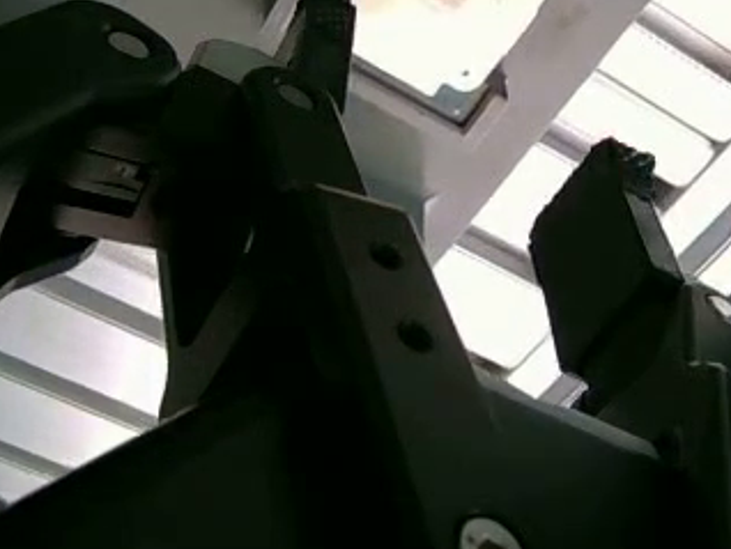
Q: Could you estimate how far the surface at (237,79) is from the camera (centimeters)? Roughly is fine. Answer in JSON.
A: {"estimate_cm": 12}
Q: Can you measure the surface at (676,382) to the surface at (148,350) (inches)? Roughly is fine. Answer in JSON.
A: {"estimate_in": 8}
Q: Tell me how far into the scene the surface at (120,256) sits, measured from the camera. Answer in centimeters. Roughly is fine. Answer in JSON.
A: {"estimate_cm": 27}
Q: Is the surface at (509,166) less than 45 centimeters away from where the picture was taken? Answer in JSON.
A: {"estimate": true}
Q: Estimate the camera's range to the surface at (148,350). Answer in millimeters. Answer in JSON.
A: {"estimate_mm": 290}
